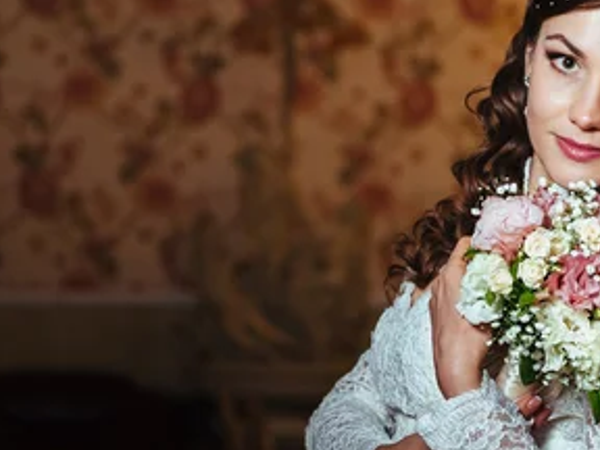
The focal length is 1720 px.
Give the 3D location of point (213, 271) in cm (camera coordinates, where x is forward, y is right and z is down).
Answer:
(610, -31, 17)

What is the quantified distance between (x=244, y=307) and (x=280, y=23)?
106 centimetres

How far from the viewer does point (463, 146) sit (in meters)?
6.33

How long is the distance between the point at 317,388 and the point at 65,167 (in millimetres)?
1299

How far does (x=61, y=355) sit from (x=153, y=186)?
717mm

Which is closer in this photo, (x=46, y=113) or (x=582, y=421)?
(x=582, y=421)

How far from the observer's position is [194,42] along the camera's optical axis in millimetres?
6278

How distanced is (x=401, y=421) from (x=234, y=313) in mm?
3875

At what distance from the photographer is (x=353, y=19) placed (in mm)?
6316

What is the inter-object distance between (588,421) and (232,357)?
411 centimetres

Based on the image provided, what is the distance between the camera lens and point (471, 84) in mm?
6345

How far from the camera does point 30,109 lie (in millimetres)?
6277

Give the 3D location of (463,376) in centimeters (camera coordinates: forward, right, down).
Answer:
(188, 18, 17)

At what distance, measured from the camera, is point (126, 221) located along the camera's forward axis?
247 inches

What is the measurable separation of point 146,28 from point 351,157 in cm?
89

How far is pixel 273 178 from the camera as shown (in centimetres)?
626

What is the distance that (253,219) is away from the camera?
20.3ft

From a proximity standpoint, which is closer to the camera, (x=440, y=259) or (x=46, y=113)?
(x=440, y=259)

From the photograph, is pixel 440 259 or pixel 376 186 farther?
pixel 376 186

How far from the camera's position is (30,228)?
6288 mm

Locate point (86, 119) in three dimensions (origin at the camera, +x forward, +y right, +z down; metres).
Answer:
(6.28, -0.78, -0.39)
